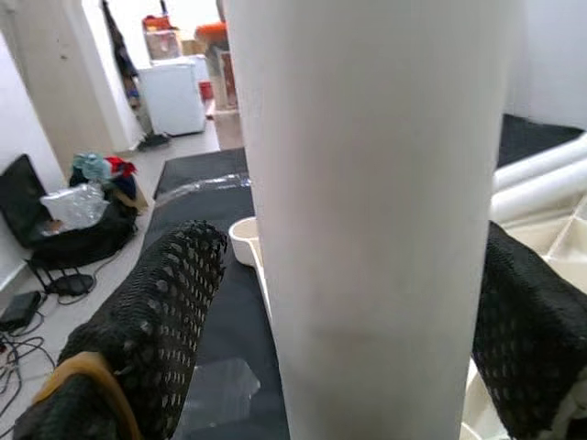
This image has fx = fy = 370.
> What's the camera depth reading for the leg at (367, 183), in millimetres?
54
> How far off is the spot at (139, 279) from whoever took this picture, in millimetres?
67
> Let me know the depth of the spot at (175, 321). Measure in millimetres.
67
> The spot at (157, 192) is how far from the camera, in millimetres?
673
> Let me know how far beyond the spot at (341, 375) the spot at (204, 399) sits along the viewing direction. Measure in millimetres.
203
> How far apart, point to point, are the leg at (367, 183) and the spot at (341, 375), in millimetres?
36
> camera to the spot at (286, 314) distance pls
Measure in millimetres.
69
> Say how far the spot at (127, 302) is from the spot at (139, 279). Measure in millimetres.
6
